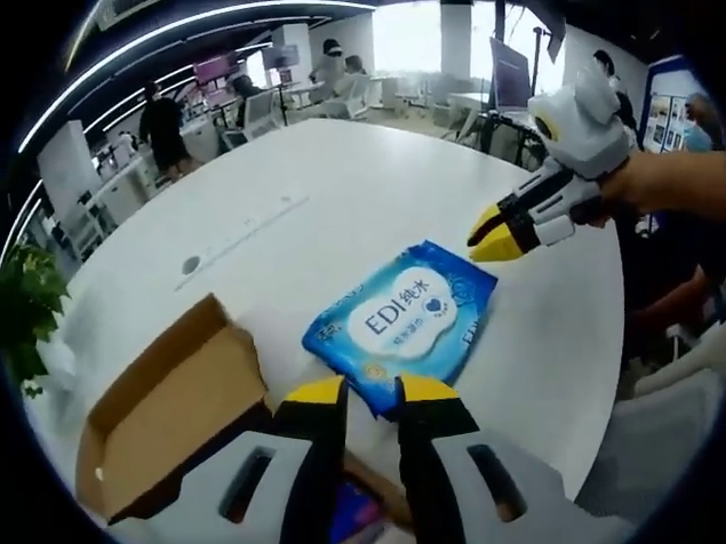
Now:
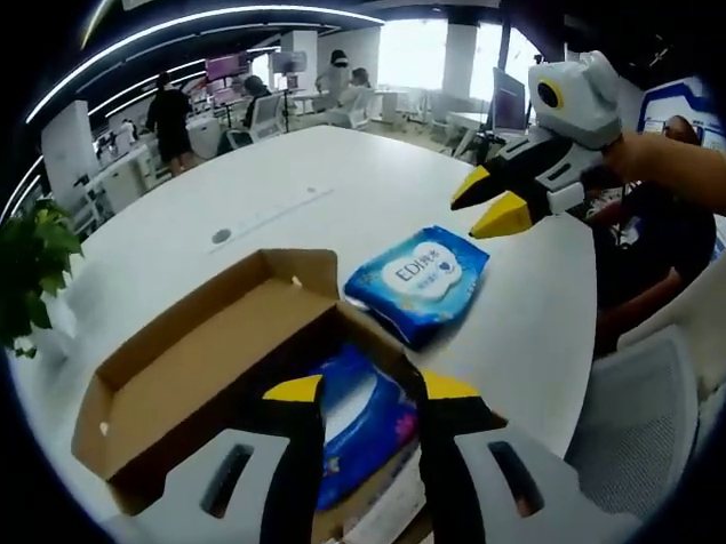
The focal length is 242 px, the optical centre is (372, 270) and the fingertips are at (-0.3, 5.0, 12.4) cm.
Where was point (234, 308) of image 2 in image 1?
[192, 361]
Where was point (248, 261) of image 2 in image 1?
[199, 309]
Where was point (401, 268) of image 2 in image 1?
[374, 313]
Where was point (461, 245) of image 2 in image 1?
[459, 268]
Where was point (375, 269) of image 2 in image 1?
[339, 316]
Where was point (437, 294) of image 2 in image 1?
[420, 351]
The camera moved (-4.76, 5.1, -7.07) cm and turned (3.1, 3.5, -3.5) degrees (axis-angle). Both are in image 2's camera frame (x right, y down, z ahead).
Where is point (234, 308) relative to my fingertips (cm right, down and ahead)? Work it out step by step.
Match in image 1: (192, 361)
Lens distortion: too large to triangulate
Depth by eye: about 24.7 cm
Right of the camera: about -16.0 cm
Down from the camera: about 4.4 cm
Offset = (right, down, depth) - fingertips = (-16.0, 4.4, 24.7) - (-0.3, 5.0, 12.4) = (-15.7, -0.6, 12.3) cm
If I closed now, would that point be between the fingertips? no
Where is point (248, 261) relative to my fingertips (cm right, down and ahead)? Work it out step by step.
Match in image 1: (199, 309)
Lens distortion: too large to triangulate
Depth by eye: about 26.8 cm
Right of the camera: about -15.1 cm
Down from the camera: about -1.1 cm
Offset = (right, down, depth) - fingertips = (-15.1, -1.1, 26.8) - (-0.3, 5.0, 12.4) = (-14.8, -6.1, 14.4) cm
If I closed now, would that point be between the fingertips? no
